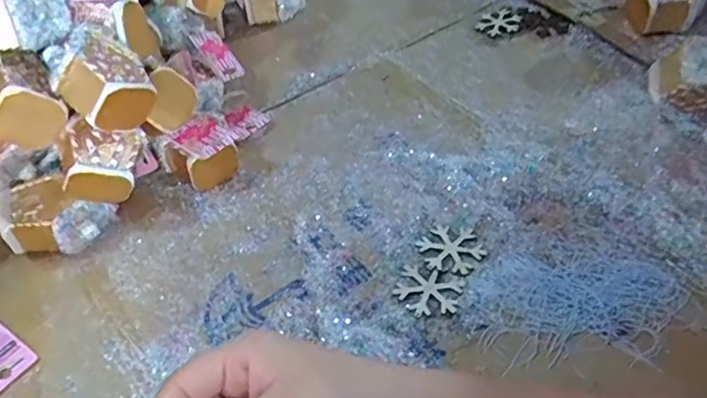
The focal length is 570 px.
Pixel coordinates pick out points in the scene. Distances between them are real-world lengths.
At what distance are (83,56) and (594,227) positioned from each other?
44.1 cm

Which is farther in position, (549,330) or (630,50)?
(630,50)

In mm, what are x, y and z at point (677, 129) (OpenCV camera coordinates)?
(322, -69, 566)

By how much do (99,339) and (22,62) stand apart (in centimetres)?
23.1

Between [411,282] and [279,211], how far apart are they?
14.4 centimetres

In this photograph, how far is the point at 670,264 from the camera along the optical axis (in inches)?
18.25

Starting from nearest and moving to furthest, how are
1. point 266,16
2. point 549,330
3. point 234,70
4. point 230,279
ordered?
point 549,330, point 230,279, point 234,70, point 266,16

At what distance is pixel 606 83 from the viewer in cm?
62.1

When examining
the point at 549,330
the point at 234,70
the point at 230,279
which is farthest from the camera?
the point at 234,70

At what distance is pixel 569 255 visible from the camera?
0.472 m

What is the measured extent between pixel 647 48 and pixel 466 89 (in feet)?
0.669

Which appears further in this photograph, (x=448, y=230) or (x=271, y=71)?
(x=271, y=71)

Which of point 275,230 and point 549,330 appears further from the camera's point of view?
point 275,230

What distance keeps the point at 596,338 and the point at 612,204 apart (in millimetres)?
137

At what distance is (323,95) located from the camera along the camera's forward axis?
638 mm

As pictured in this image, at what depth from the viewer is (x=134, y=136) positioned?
0.486 m

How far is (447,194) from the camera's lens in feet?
1.724

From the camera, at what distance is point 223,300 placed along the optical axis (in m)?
0.464

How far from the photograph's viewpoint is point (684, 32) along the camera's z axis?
0.616 m

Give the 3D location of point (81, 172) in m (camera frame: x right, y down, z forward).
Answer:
(-0.214, -0.021, 0.449)

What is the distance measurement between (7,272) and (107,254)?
0.272 feet

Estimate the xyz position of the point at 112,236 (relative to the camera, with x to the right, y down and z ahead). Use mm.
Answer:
(-217, 34, 515)

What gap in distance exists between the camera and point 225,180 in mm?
554
